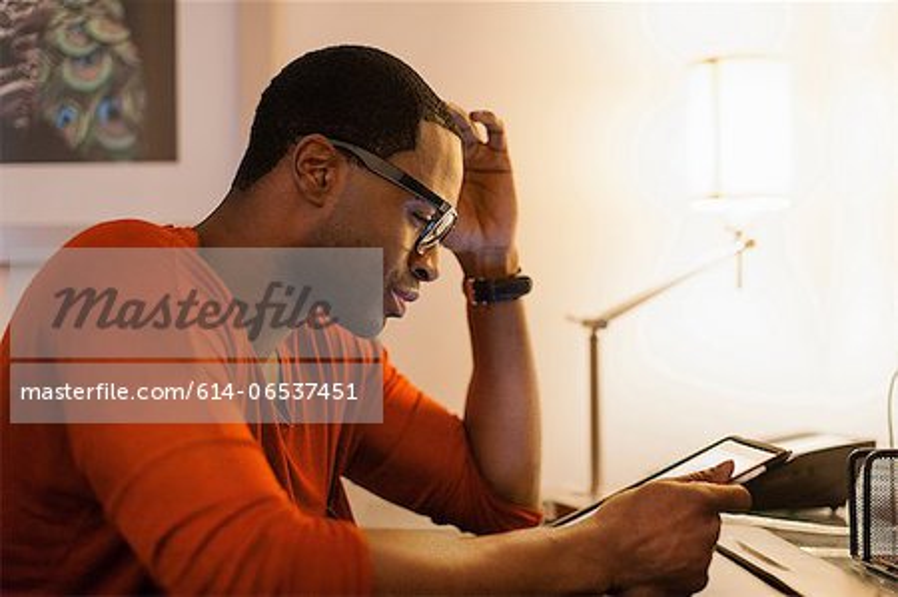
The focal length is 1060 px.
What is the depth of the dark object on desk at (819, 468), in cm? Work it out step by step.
Edge pixels: (751, 510), (875, 441)
Actual size ≈ 16.0 cm
Size in the image = √((875 - 751)² + (510 - 441)²) = 142 px
Depth = focal length · actual size / size in the image = 1060 · 16.0 / 142 = 119.4 cm
